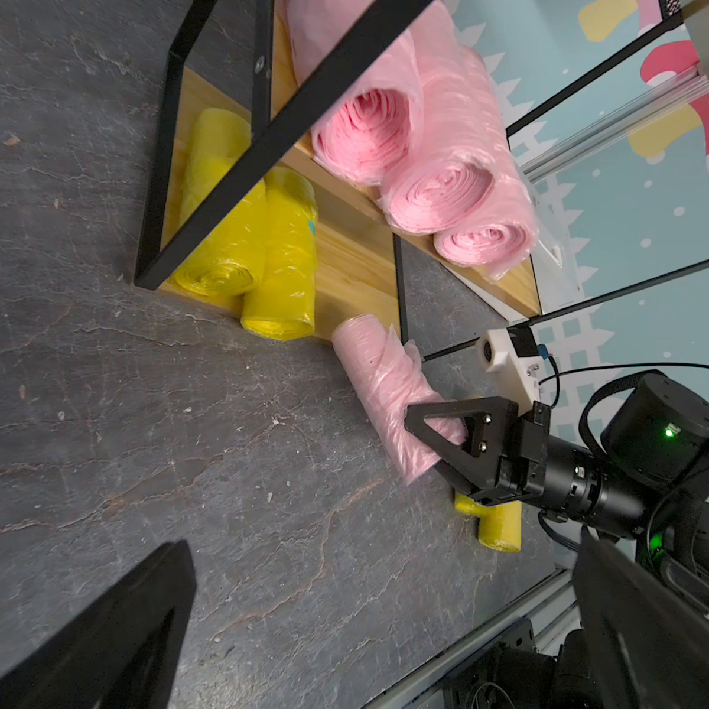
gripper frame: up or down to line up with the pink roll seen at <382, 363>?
To aim directly at the pink roll seen at <382, 363>, the end effector must shift, in its own frame, down.
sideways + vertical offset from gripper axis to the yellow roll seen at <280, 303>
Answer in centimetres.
It's 7.3 cm to the left and 2.2 cm down in the gripper's frame.
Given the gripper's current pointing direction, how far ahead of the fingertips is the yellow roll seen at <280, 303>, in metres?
Approximately 0.218 m.
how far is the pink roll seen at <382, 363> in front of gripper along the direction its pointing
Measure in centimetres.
I'd say 22.0 cm.
